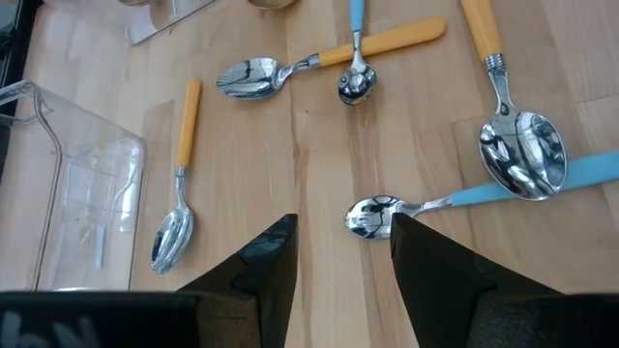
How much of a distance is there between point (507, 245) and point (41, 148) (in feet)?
1.843

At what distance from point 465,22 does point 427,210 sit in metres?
0.138

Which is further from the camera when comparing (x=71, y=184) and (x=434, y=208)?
(x=71, y=184)

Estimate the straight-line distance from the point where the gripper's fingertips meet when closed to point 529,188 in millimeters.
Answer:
118

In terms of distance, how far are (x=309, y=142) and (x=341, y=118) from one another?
32mm

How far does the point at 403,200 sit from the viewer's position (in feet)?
0.691

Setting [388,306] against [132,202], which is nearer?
[388,306]

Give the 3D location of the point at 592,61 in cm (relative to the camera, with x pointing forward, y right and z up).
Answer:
(18.3, 16.6, 6.8)

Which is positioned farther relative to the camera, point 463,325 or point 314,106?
point 314,106

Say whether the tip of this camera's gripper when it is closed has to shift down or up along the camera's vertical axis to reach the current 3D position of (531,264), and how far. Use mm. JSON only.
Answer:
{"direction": "down", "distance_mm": 30}

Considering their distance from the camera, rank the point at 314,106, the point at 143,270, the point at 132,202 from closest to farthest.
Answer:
the point at 314,106
the point at 143,270
the point at 132,202

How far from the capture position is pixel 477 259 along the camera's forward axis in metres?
0.071

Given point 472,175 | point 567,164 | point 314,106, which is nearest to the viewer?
point 567,164

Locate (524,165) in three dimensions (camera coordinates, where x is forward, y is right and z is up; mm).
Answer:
(166, 114, 6)

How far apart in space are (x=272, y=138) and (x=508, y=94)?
0.574ft

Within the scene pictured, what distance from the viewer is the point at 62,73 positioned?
1.509 feet

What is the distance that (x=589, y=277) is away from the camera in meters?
0.161

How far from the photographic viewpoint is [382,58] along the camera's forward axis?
243mm

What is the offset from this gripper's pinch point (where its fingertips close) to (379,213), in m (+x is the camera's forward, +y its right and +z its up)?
(0.099, 0.035, -0.005)

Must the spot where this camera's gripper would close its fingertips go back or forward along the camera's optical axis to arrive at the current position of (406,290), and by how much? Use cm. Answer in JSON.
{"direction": "back", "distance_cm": 2.0}

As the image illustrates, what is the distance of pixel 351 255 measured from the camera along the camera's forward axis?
21.6cm

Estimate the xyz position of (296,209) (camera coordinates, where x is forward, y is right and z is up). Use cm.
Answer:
(24.3, -1.2, -2.5)

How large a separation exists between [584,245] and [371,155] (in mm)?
130

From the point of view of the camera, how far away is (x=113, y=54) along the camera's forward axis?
413mm

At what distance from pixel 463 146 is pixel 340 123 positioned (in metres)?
0.090

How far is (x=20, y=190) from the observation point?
1.415 ft

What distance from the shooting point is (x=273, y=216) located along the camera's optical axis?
9.87 inches
